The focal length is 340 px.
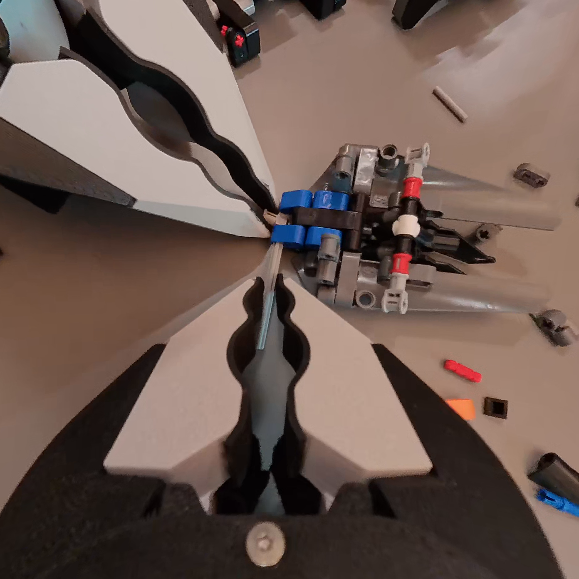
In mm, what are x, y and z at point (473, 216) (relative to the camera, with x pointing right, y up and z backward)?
(78, 30, -151)

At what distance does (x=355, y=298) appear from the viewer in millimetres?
139

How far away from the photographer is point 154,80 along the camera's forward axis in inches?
4.50

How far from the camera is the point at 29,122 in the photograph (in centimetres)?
8.9

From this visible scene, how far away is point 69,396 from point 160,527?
0.12 metres

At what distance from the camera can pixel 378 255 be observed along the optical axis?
14.6 cm

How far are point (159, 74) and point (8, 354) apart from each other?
128 mm

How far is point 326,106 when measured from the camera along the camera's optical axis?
18.6 centimetres

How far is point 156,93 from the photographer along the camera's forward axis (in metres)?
0.14

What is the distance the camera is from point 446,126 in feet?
0.62

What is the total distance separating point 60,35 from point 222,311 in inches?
4.04

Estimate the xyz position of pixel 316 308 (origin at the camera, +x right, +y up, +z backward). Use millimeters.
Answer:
(8, -7, -111)

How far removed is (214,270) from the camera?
156 millimetres

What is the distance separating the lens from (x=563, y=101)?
199 mm

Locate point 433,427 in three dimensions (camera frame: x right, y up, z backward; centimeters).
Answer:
(3.1, -3.0, -7.2)

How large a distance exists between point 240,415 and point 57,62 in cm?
10.5

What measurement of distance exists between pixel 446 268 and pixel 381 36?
5.60 inches

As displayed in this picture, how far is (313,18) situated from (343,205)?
0.13 meters
